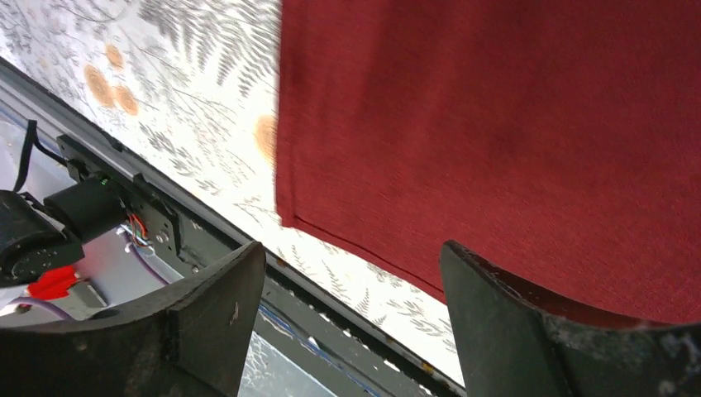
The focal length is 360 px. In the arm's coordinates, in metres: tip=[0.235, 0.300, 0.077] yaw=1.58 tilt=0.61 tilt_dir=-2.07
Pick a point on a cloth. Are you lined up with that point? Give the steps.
Cloth: pixel (490, 120)
Going straight down, the gripper lands at: (419, 173)
Offset right in the image: about 0.031 m
Offset up in the image: about 0.037 m
Image right, in the arm's axes = (cos(yaw), sin(yaw)) = (cos(1.58), sin(1.58)) = (-0.009, 1.000)
Image up, in the arm's axes = (-sin(yaw), cos(yaw)) = (-1.000, -0.009)
Move = offset right * image right + offset up * image up = 0.031 * (-0.009, 1.000) + 0.037 * (-1.000, -0.009) = (-0.037, 0.031) m
Target = tip + move = (0.235, 0.300) + (-0.037, 0.031) = (0.198, 0.331) m
Distance to move = sqrt((-0.037)^2 + 0.031^2) = 0.048 m
Lined up (within 0.02 m)? 0.048 >= 0.02, so no
